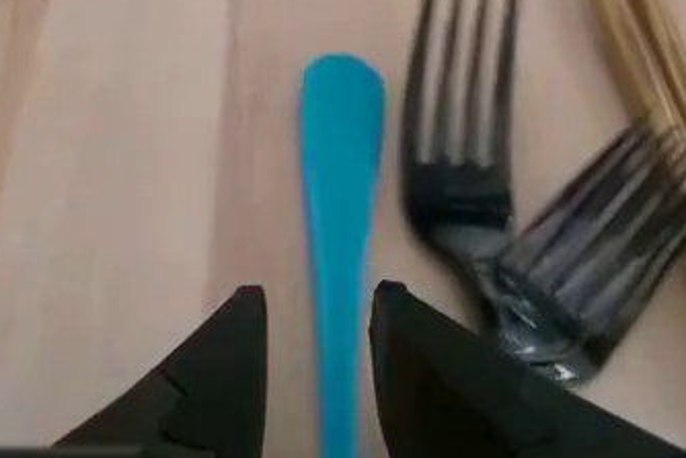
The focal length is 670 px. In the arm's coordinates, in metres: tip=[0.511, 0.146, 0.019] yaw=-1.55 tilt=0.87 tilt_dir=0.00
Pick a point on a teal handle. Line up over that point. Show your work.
Teal handle: pixel (337, 265)
Going straight down, the gripper lands at: (315, 346)
Error right in the picture ≈ 0.005 m
Error up in the picture ≈ 0.016 m
Picture right, in the arm's axes = (cos(yaw), sin(yaw)) = (cos(-1.55), sin(-1.55)) = (0.021, -1.000)
Picture up, in the arm's axes = (-sin(yaw), cos(yaw)) = (1.000, 0.021)
Move = error right × picture right + error up × picture up = 0.005 × (0.021, -1.000) + 0.016 × (1.000, 0.021) = (0.016, -0.005) m
New position = tip + move = (0.511, 0.146) + (0.016, -0.005) = (0.527, 0.141) m
Distance to move = √(0.016² + (-0.005)²) = 0.017 m
Lined up before moving (within 0.02 m)? 0.017 < 0.02, so yes
